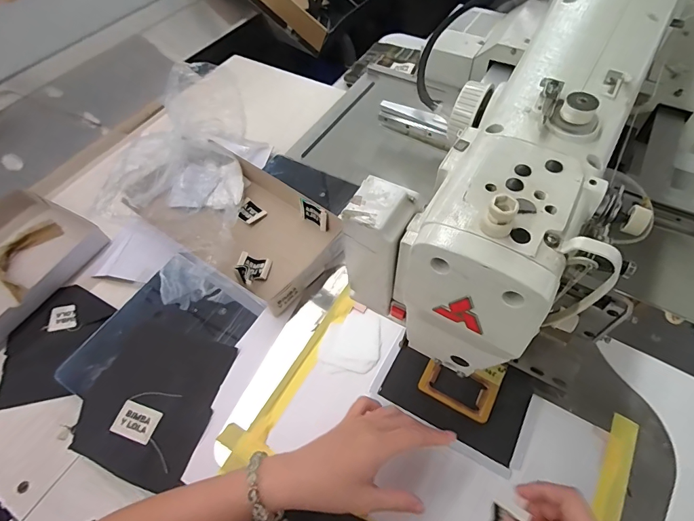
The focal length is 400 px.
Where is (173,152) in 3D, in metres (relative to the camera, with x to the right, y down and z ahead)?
(-0.251, -0.155, 0.573)

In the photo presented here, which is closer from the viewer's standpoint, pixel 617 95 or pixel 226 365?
pixel 617 95

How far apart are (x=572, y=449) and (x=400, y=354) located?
201mm

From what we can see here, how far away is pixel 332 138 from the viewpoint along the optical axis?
0.727 metres

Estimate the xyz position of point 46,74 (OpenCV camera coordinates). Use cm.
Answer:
(-70.4, -43.6, 93.3)

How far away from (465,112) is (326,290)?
273 mm

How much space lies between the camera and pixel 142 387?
1.518 feet

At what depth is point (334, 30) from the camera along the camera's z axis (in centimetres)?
126.2

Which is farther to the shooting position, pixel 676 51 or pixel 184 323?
pixel 676 51

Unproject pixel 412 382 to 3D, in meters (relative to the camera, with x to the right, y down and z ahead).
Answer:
(0.075, 0.141, 0.454)

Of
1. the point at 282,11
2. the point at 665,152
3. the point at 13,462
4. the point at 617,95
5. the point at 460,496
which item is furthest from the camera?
the point at 282,11

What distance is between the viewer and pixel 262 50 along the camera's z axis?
4.507 feet

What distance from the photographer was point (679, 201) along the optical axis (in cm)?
51.8

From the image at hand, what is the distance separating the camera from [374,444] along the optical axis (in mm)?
340

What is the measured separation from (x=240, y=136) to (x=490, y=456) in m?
0.570

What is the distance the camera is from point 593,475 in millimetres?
395

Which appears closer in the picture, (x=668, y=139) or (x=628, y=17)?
(x=628, y=17)

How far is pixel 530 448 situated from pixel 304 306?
30.2 cm

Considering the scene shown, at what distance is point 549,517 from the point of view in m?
0.313

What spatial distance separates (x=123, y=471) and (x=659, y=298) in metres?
0.672

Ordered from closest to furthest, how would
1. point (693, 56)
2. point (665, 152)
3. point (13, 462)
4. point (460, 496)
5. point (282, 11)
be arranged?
point (460, 496) → point (13, 462) → point (665, 152) → point (693, 56) → point (282, 11)

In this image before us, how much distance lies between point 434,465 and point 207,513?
0.223 m

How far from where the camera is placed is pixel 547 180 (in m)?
0.278
